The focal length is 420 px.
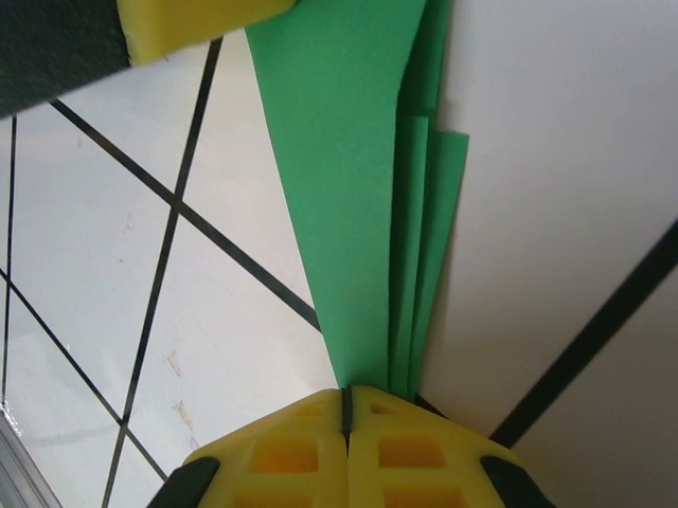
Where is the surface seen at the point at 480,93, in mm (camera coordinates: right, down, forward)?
(24, -28, 70)

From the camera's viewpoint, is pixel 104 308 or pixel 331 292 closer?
pixel 331 292

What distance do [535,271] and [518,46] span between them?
3.6cm

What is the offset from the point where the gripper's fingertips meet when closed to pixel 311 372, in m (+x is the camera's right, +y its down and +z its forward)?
(-0.009, -0.006, 0.010)

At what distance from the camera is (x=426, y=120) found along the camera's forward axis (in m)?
0.074

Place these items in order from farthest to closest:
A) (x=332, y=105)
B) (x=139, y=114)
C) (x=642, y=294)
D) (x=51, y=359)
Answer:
1. (x=51, y=359)
2. (x=139, y=114)
3. (x=332, y=105)
4. (x=642, y=294)

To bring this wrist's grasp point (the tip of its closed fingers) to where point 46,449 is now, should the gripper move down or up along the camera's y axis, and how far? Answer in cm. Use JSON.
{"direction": "down", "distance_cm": 6.5}

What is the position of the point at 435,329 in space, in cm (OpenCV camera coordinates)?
(1.9, 1.4, 8.2)

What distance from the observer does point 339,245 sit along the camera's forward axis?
0.089 m

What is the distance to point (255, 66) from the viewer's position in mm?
92

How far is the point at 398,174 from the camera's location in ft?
0.258

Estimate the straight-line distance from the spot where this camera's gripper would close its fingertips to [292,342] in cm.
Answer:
2.2

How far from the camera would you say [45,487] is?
225 mm

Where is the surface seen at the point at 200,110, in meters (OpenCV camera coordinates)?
(-0.035, -0.038, 0.106)

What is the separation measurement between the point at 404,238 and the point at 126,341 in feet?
0.383

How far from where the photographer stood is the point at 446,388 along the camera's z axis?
0.084 m

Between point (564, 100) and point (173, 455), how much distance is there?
15.6 centimetres

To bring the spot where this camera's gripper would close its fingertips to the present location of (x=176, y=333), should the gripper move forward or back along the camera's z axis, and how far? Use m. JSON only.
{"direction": "forward", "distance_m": 0.038}

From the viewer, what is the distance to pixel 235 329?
115 mm

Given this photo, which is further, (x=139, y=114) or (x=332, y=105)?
(x=139, y=114)

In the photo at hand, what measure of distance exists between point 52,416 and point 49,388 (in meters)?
0.016

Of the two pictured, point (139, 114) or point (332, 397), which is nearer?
point (332, 397)

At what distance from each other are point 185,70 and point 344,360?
0.271 ft

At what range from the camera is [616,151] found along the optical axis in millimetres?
61

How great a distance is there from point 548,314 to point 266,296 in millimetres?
65

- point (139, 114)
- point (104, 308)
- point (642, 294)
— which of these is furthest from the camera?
point (104, 308)

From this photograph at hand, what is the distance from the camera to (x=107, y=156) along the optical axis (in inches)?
5.24
